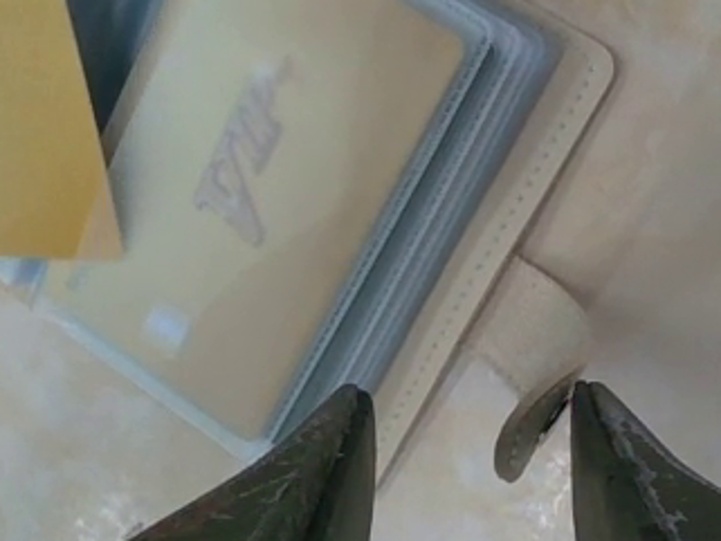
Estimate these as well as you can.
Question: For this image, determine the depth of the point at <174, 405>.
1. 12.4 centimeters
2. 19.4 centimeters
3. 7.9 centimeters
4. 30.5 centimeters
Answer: 2.

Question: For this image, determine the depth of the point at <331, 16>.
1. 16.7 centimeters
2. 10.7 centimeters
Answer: 1.

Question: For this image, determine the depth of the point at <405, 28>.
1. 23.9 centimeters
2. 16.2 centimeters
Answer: 2.

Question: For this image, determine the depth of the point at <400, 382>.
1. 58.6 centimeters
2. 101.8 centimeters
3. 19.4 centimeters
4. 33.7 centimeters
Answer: 3.

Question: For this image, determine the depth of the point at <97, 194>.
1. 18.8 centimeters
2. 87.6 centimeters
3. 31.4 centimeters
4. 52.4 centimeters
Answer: 1.

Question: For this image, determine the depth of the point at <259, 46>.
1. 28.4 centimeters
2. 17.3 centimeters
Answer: 2.

